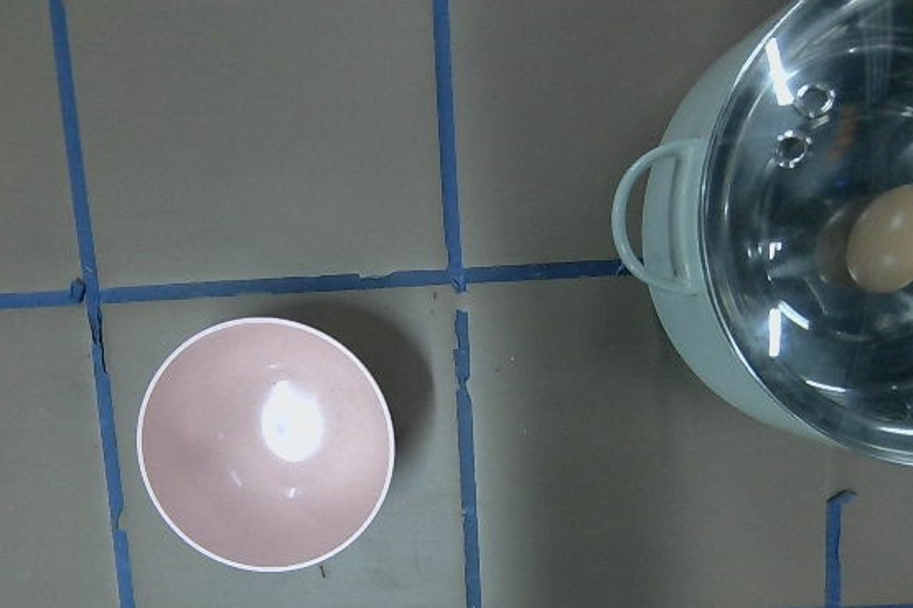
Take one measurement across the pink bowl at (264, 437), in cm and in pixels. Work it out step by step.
Actual span ≈ 14.7 cm
Opposite edges: (265, 318), (265, 570)
Span in the image = 570 − 318 = 252 px
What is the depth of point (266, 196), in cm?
48.8
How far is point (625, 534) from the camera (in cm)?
51.1
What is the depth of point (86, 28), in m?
0.478
